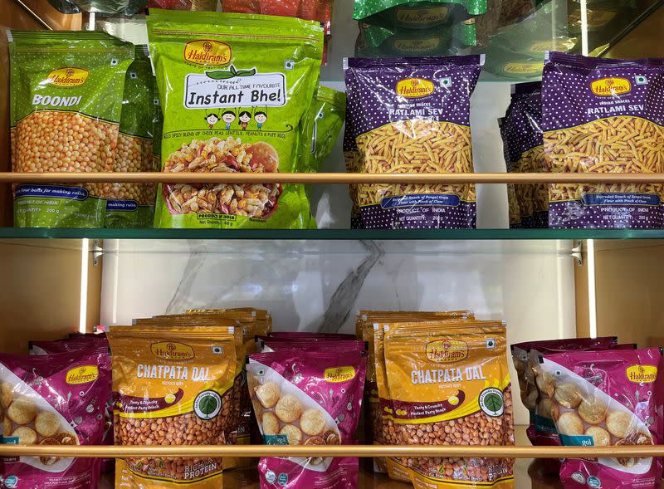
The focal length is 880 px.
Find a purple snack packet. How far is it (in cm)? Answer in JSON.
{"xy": [413, 137], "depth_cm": 103.7}
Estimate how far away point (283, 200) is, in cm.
104.6
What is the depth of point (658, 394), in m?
0.996
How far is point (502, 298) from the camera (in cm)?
123.4
